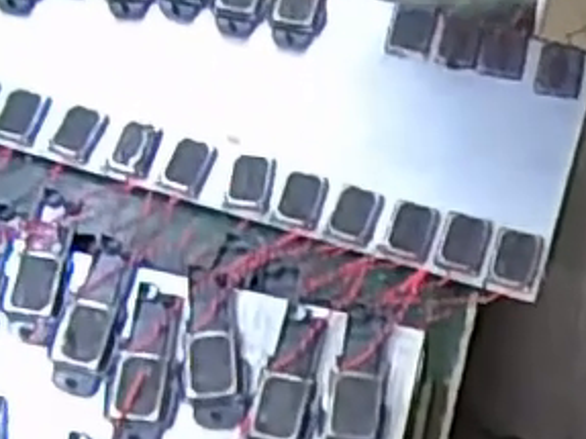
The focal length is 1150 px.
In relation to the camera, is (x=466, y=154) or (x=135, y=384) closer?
(x=135, y=384)

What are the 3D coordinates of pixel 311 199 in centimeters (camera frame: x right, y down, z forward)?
(0.5, -0.6, 32.8)

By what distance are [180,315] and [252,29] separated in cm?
10.4

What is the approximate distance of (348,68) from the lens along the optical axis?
0.347m

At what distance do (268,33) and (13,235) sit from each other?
0.102m

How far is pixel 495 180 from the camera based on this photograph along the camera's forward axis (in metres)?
0.327

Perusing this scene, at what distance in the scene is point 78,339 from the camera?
0.283 meters

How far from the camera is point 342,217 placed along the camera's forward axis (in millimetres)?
325

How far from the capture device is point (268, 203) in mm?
328

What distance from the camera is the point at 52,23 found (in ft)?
1.165

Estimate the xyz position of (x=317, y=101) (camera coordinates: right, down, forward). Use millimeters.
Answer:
(7, -35, 343)

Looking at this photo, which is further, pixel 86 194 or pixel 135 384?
pixel 86 194

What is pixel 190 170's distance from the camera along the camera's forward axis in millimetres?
333

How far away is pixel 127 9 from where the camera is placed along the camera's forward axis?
1.159 ft

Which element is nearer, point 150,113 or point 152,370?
point 152,370

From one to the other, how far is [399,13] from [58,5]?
0.344 ft

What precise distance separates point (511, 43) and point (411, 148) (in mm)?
45

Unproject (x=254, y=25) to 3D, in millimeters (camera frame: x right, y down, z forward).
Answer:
(-12, -59, 349)

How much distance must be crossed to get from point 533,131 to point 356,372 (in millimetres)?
99

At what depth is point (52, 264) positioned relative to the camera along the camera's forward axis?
29.2cm

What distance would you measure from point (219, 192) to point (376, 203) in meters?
0.045
